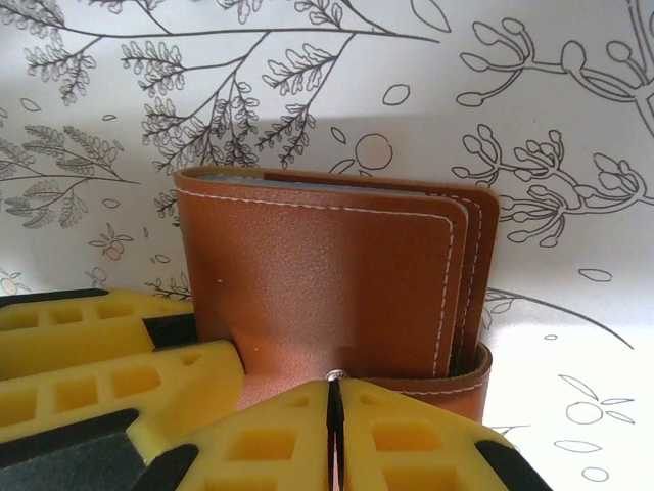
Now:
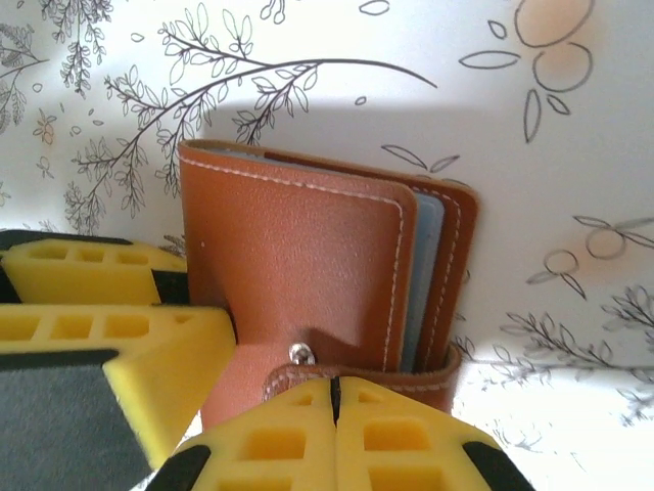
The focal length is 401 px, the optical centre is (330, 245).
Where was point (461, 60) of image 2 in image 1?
out of view
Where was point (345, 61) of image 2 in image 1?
[547, 305]
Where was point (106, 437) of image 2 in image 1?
out of view
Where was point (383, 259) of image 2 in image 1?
moved
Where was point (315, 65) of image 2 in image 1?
[511, 298]
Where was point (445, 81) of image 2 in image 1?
[643, 347]
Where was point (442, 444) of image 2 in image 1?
on the gripper
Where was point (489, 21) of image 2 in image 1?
out of view
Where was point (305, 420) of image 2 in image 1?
on the gripper
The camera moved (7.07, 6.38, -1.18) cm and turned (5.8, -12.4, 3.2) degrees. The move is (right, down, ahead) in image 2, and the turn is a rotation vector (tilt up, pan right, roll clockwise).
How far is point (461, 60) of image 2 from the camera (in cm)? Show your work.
In image 1: out of view, so can't triangulate
Depth by eye ~ 8.3 cm
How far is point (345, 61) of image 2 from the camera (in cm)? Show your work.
In image 1: (547, 305)
Lens distortion: small
Without the rotation = (547, 305) rotated by (-5.8, 12.4, -3.2) degrees = (688, 344)
Parallax in x = 688 - 345 = 343 px
Pixels from centre = 688 - 330 = 358 px
Depth = (focal length * move right - pixels from centre * move ahead) / parallax = (401 * 7.07 - 358 * (-1.18)) / 343 = (2835.07 - (-422.44)) / 343 = 3257.51 / 343 = 9.5 cm
